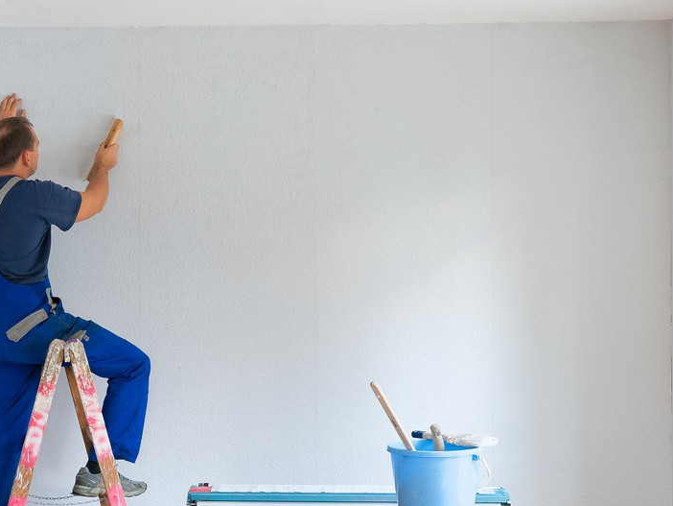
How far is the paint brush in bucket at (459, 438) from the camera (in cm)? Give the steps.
Opposite edges: (411, 435), (498, 442)
Real size ≈ 20.4 cm
Size in the image = sqrt((498 - 411)^2 + (442 - 435)^2) = 87 px
Focal length ≈ 840 px
Depth = focal length * real size / size in the image = 840 * 20.4 / 87 = 197.0 cm
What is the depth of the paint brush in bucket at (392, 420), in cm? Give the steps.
Opposite edges: (371, 382), (412, 450)
Real size ≈ 19.2 cm
Size in the image = sqrt((412 - 371)^2 + (450 - 382)^2) = 79 px
Depth = focal length * real size / size in the image = 840 * 19.2 / 79 = 204.2 cm
